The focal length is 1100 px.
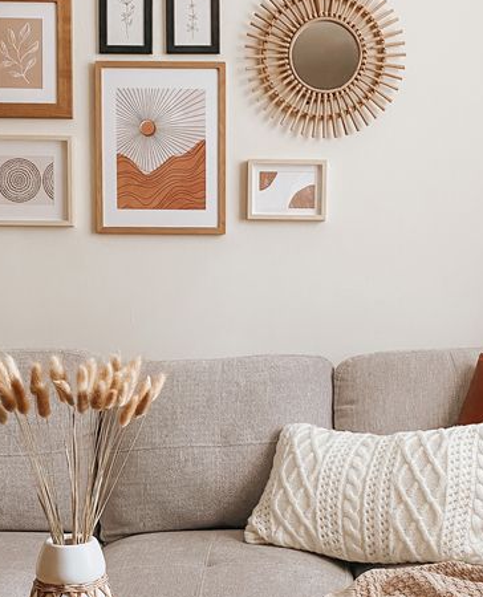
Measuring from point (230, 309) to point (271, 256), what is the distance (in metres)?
0.18

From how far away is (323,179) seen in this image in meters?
2.92

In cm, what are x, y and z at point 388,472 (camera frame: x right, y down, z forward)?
(32, 38, 233)

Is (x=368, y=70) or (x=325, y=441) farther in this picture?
(x=368, y=70)

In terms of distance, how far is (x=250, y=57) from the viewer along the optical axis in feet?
9.63

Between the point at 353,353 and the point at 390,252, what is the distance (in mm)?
289

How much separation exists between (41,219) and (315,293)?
0.76m

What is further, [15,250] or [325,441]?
[15,250]

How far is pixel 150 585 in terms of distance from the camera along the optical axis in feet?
6.91

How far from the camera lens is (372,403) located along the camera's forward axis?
2.62 metres

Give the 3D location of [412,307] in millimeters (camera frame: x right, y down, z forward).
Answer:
(461, 24, 2950)

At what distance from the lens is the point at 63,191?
9.72ft

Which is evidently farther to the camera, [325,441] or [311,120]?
[311,120]

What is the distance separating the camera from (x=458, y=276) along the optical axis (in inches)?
116

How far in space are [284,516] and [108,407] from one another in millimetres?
1158

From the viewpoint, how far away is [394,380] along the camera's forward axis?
8.66ft

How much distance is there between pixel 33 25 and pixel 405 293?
3.97 feet

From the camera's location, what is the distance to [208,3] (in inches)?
115

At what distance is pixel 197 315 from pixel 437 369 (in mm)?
692

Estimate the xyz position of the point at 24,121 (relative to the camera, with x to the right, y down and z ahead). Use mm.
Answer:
(-575, -468, 2971)

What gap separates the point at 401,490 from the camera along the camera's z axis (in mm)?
2298
